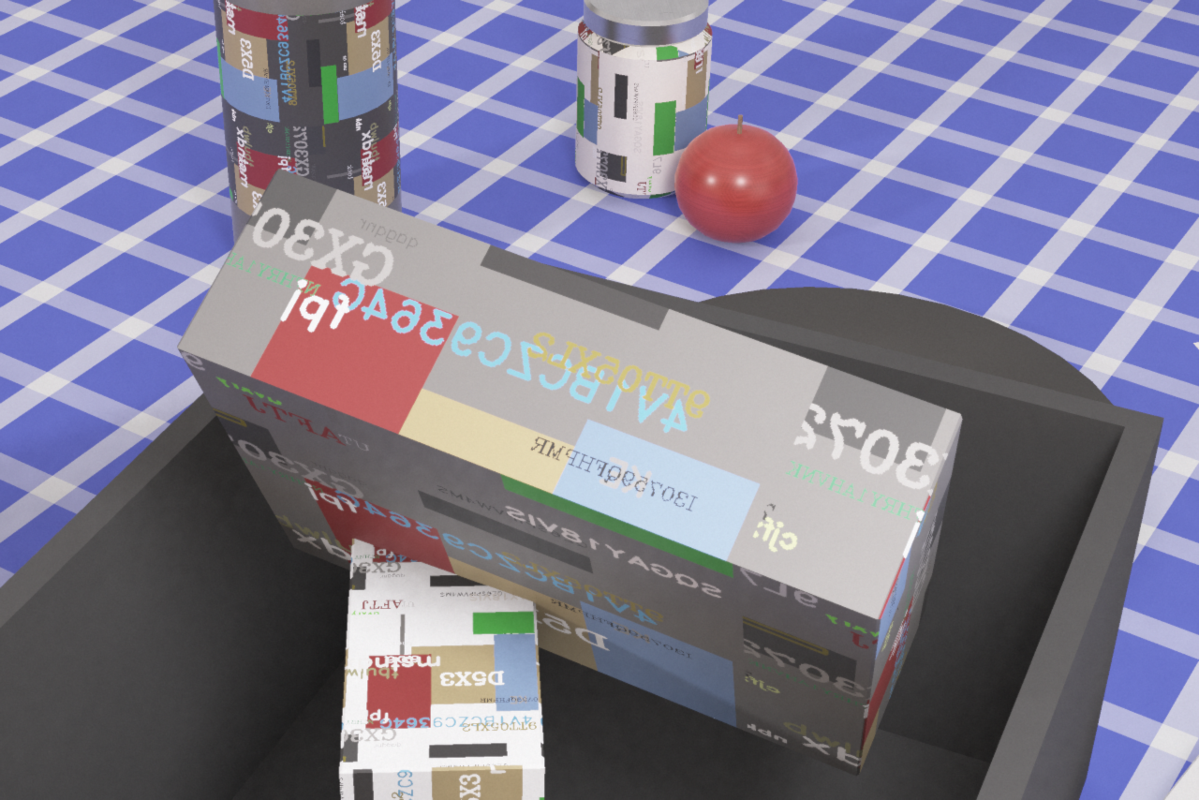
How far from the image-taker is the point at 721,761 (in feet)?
2.689

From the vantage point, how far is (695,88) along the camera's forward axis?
3.770ft

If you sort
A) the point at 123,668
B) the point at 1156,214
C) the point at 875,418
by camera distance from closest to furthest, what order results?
the point at 875,418, the point at 123,668, the point at 1156,214

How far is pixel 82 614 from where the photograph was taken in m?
0.664

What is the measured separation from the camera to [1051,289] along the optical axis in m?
1.113

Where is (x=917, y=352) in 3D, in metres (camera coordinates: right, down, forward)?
(0.155, -0.023, 1.044)

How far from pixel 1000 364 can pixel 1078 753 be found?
32.2cm

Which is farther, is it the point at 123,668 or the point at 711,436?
the point at 123,668

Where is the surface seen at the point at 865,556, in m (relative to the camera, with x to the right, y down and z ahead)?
(0.068, 0.040, 0.545)

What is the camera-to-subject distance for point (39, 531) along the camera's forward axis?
0.929m

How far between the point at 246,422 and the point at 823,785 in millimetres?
302

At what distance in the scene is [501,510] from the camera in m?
0.590

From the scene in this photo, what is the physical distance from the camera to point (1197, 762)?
2.530 feet

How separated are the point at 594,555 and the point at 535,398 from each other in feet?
0.166

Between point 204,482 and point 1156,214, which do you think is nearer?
point 204,482

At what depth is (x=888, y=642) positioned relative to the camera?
59.3 centimetres

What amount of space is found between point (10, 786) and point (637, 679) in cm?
19.7
